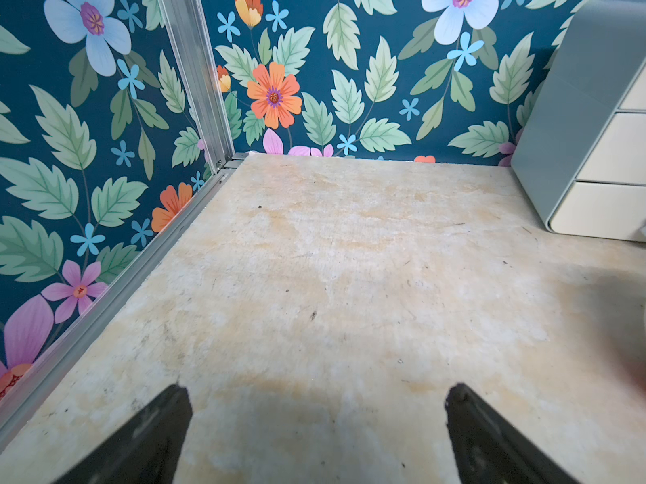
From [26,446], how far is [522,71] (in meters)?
0.58

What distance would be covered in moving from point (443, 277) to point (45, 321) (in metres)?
0.38

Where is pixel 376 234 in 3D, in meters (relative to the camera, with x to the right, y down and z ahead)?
(0.058, -0.007, 0.298)

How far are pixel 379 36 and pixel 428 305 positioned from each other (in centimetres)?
34.0

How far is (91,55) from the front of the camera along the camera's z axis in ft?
0.94

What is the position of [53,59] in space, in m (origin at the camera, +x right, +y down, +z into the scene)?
(-0.254, -0.161, 0.254)

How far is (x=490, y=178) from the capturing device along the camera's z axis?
377 mm

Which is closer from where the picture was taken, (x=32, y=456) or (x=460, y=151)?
(x=32, y=456)

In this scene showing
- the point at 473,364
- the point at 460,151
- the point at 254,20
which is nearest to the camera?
the point at 473,364

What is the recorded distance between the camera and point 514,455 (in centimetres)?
6.3

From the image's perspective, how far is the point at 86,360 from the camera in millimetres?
206

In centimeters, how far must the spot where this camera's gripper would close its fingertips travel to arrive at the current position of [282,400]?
9.9

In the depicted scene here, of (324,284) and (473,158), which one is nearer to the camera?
(324,284)

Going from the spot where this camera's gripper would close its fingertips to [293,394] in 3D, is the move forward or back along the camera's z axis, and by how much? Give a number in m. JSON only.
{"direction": "forward", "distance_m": 0.086}

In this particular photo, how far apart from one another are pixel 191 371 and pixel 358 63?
0.41 meters

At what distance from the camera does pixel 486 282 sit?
0.24 metres

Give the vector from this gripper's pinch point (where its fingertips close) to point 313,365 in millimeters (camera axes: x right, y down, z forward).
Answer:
(-7, 33, 100)

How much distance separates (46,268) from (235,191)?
20.8 cm

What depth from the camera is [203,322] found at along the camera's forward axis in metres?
0.23

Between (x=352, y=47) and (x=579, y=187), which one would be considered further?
(x=352, y=47)

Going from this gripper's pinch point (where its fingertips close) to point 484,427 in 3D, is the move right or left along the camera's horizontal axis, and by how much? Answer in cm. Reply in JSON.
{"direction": "right", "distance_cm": 4.3}

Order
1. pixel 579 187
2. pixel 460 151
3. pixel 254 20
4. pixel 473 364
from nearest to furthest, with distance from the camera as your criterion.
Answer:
pixel 473 364 < pixel 579 187 < pixel 254 20 < pixel 460 151

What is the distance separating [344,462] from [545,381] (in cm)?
14.3

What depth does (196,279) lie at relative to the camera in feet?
0.85

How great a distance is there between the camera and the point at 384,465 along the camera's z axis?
0.498ft

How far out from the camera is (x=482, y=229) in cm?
29.8

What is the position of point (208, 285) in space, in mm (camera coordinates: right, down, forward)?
(-108, 38, 254)
